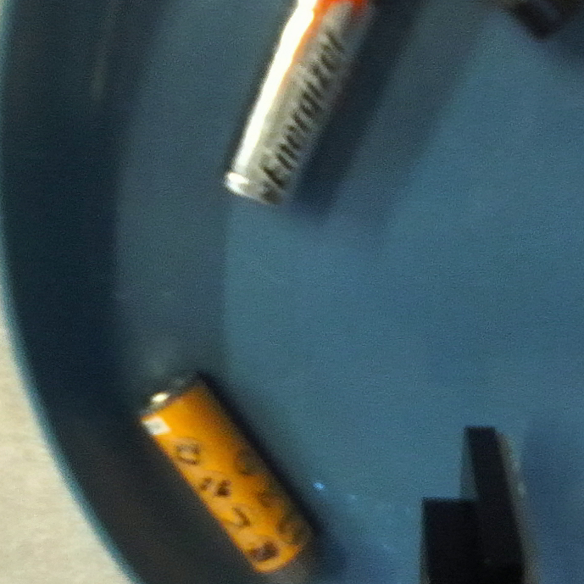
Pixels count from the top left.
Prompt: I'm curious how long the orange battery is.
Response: 4.4 centimeters.

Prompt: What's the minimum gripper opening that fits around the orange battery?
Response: 1.4 centimeters.

